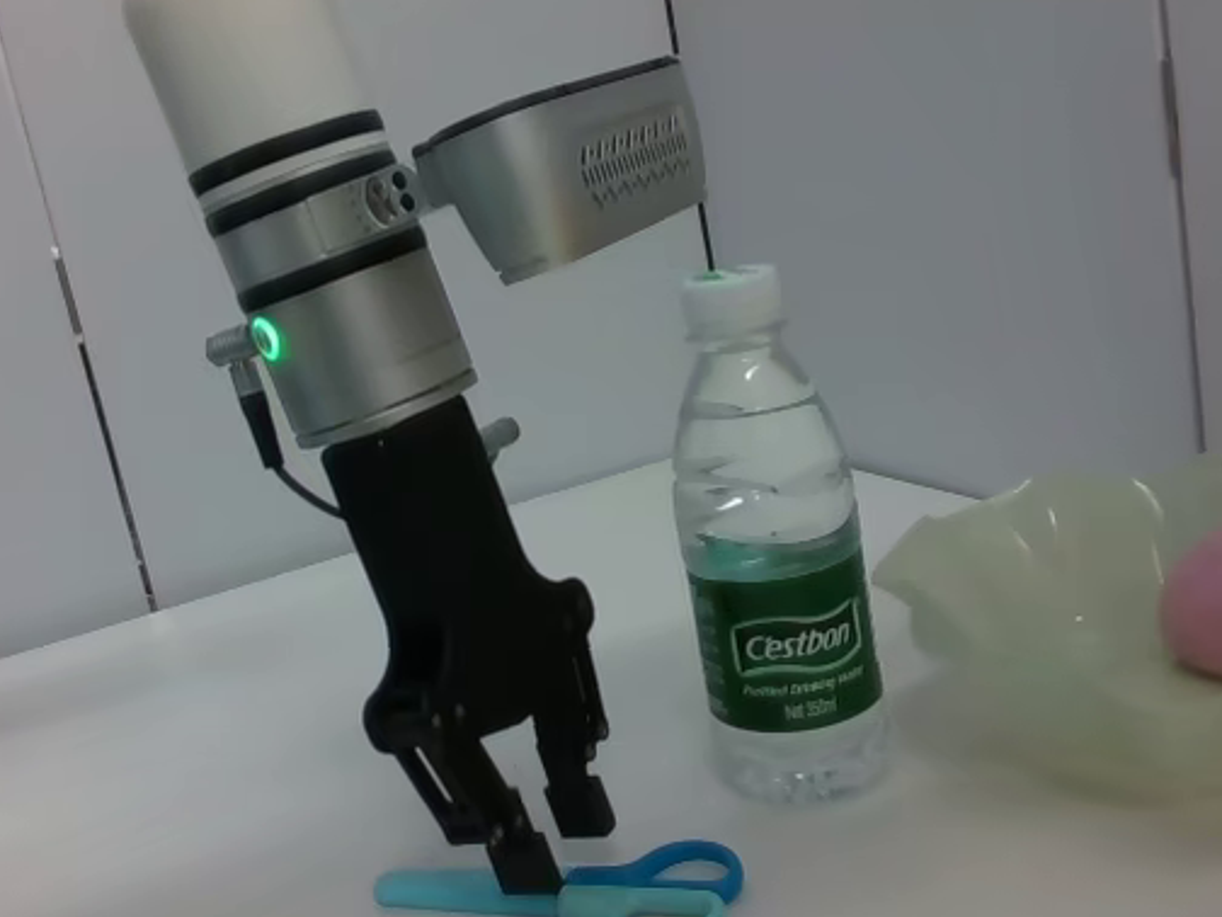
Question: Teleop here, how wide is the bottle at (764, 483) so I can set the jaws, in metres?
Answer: 0.058

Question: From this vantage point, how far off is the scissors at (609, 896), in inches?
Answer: 17.9

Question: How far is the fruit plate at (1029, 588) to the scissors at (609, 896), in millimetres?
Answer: 226

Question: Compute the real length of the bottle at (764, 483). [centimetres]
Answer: 17.8

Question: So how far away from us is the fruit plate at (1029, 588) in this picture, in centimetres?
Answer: 57.6

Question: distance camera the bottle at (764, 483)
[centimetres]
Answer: 47.0

